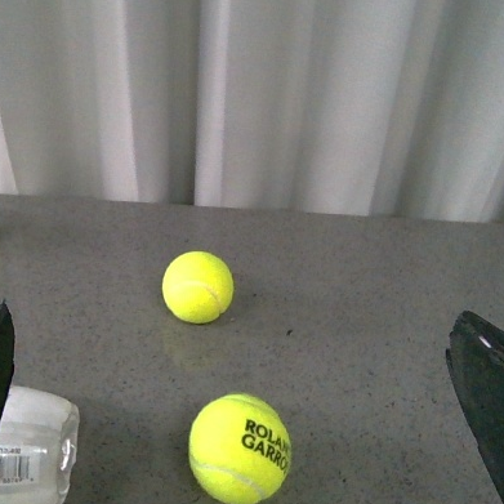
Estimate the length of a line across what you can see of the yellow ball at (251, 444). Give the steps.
Real size ≈ 6.6 cm
Edges: (192, 471), (285, 429)
Apparent size = √((285 - 192)² + (471 - 429)²) = 102 px
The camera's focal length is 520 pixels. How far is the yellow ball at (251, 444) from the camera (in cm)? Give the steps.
Depth = focal length · real size / apparent size = 520 · 6.6 / 102 = 33.6 cm
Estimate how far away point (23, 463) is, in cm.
30.0
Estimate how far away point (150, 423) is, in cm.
40.0
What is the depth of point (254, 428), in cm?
32.6
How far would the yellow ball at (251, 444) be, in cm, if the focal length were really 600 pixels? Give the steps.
Depth = focal length · real size / apparent size = 600 · 6.6 / 102 = 38.8 cm
